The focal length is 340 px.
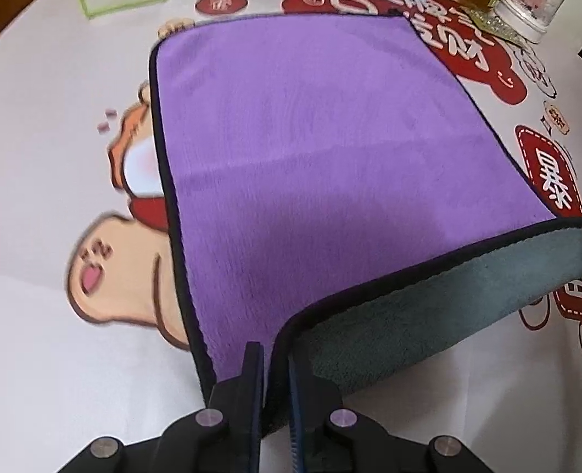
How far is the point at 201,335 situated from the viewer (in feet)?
0.55

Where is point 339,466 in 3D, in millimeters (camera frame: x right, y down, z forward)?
(12, 50, 62)

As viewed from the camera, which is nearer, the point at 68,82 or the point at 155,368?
the point at 155,368

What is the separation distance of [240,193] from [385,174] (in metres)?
0.10

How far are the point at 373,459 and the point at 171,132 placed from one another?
0.22m

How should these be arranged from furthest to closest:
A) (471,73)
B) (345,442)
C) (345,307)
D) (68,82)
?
(471,73) > (68,82) > (345,307) > (345,442)

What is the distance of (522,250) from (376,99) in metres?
0.17

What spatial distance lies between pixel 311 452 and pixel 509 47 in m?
0.59

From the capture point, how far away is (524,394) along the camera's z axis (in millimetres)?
185

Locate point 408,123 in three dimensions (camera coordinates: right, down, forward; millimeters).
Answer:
(95, -92, 252)

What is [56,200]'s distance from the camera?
0.620 ft

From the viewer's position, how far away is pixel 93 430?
0.14 m

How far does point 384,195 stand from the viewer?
0.719 ft

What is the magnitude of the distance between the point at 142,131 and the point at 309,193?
12.7 centimetres

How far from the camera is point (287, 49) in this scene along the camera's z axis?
0.876 ft

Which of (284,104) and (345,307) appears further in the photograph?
(284,104)

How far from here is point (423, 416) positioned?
0.562ft

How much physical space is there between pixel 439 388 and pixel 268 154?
0.18 meters

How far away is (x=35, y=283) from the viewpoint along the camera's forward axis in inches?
6.54

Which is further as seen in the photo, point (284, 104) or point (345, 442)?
point (284, 104)

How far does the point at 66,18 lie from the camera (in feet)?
0.91

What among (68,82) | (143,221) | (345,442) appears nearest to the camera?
(345,442)

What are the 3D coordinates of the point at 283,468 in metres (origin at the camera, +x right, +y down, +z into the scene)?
(-0.002, 0.123, 0.150)
